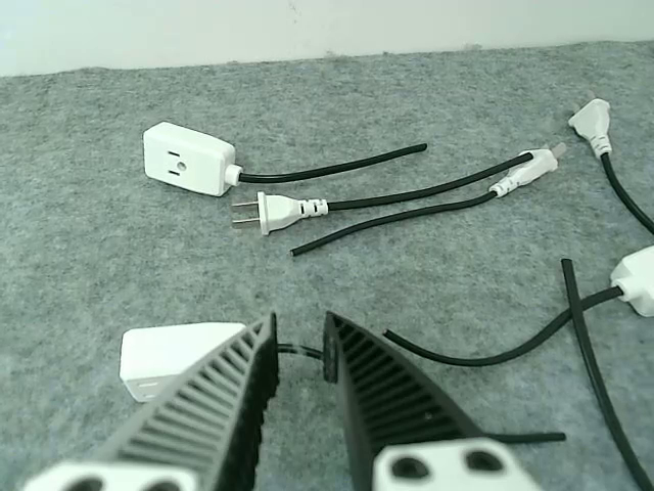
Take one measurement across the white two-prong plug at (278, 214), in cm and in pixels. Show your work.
True size ≈ 1.9 cm
Opposite edges: (277, 229), (281, 195)
Size in the image = √((281 − 277)² + (229 − 195)²) = 34 px
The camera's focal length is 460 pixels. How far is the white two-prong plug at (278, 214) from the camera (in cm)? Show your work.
Distance from the camera = focal length × true size ÷ size in the image = 460 × 1.9 ÷ 34 = 25.7 cm
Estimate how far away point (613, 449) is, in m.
0.190
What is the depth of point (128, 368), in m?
0.176
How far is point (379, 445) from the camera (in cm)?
8.1
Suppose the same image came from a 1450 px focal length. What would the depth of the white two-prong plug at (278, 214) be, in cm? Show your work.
Distance from the camera = focal length × true size ÷ size in the image = 1450 × 1.9 ÷ 34 = 81.0 cm
